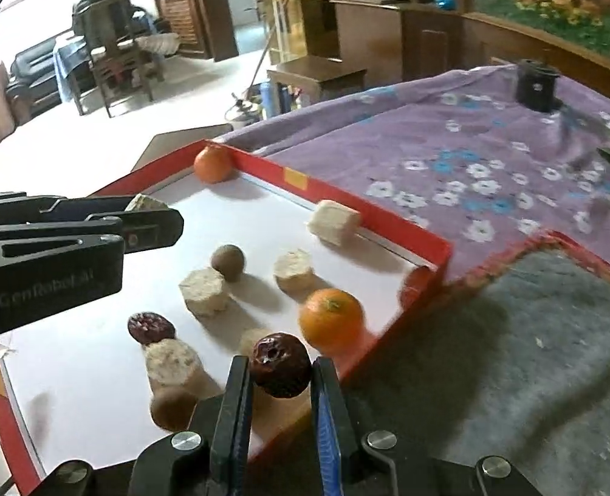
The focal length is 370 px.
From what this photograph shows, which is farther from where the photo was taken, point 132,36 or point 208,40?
point 208,40

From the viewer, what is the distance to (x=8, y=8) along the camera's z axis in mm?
2638

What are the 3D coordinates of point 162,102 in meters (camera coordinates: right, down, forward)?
(-1.115, -1.186, 2.693)

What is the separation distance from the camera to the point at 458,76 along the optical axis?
488mm

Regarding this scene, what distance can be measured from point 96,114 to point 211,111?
1.288m

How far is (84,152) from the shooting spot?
2224mm

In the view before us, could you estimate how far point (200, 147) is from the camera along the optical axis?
1.145 feet

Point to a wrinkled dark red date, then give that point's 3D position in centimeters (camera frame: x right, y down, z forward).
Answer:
(280, 365), at (-0.7, 3.4, 10.4)

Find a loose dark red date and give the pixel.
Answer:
[150, 328]

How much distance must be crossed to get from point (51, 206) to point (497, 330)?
247mm

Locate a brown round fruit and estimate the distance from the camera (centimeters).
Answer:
(227, 261), 22.1 centimeters

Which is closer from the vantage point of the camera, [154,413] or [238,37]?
[154,413]

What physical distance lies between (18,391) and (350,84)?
57.32 inches

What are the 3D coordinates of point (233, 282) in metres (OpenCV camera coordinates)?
(-0.045, 0.021, 0.231)

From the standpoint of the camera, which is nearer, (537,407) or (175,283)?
(537,407)

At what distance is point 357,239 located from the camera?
257mm

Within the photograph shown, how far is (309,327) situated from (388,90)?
0.374m

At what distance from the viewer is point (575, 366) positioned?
17.0 centimetres

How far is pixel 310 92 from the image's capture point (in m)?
1.360

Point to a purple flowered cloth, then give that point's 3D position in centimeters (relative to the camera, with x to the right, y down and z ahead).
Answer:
[484,158], at (18.0, -9.1, 33.8)

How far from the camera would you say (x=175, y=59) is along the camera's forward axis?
12.170 feet

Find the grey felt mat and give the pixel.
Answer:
[545, 389]
